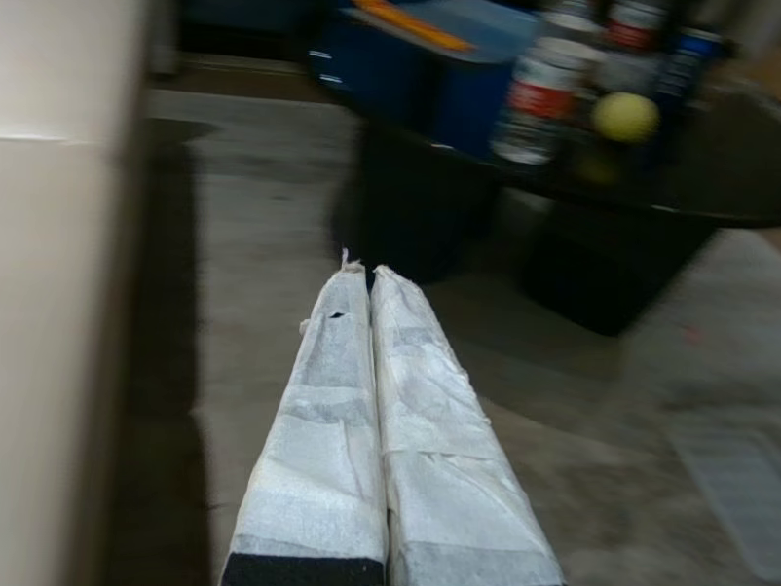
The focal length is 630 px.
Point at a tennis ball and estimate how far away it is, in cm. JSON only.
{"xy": [624, 113], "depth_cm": 84.1}
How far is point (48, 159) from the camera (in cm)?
64.1
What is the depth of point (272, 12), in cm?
207.0
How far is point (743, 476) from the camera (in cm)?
102.6
